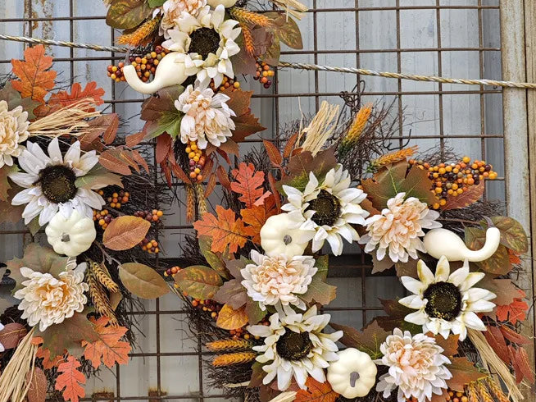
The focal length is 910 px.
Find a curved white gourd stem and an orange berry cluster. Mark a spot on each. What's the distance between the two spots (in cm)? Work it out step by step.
Curved white gourd stem: at (458, 246), depth ≈ 131.8 cm
Orange berry cluster: at (455, 177), depth ≈ 135.3 cm
Difference in the image plane ≈ 10.2 cm
Depth difference = 135.3 - 131.8 = 3.5 cm
Straight-line distance = sqrt(difference in the image plane^2 + depth difference^2) = sqrt(10.2^2 + 3.5^2) = 10.8 cm
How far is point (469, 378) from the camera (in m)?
1.33
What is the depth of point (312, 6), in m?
1.47
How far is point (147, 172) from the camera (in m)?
1.35
